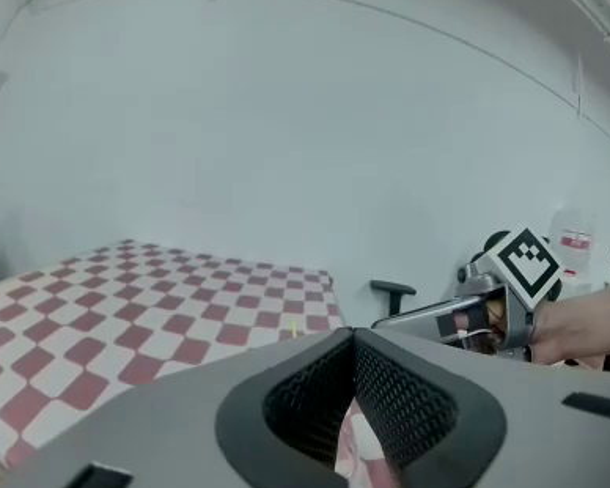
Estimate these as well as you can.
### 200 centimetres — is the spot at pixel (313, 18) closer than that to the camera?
yes

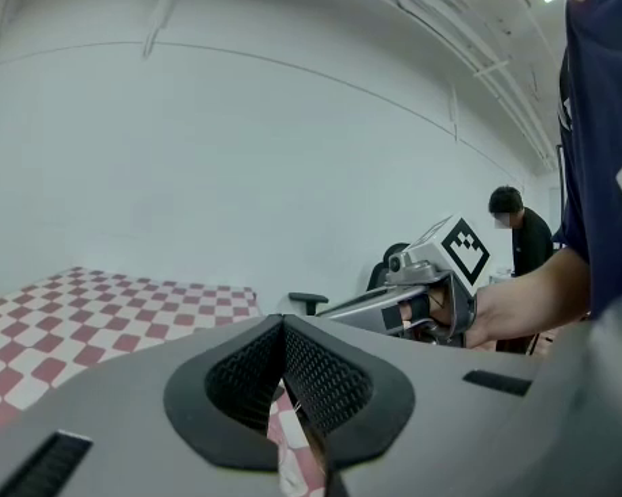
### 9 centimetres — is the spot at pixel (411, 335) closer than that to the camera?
no

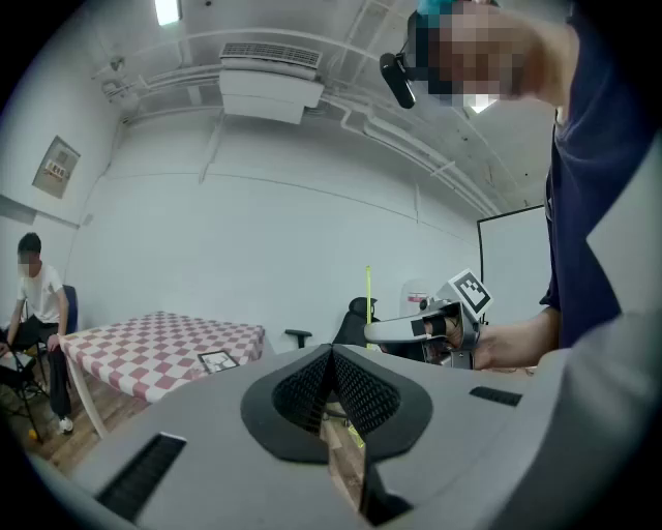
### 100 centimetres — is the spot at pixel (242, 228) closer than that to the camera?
no

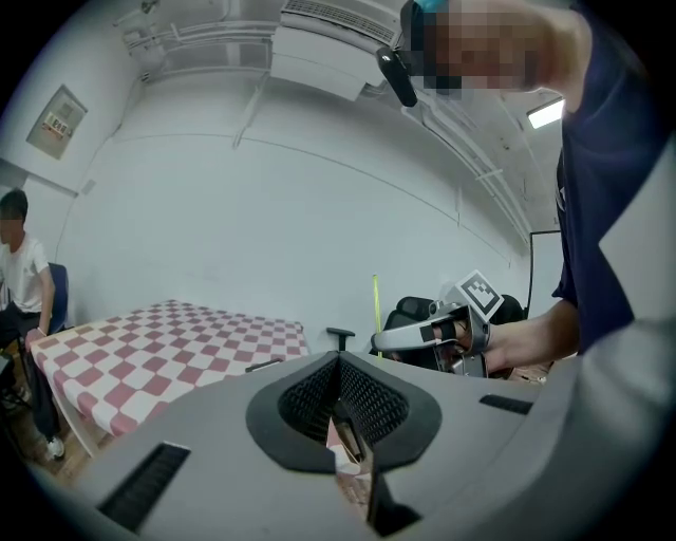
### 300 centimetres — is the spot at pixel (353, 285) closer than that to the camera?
yes

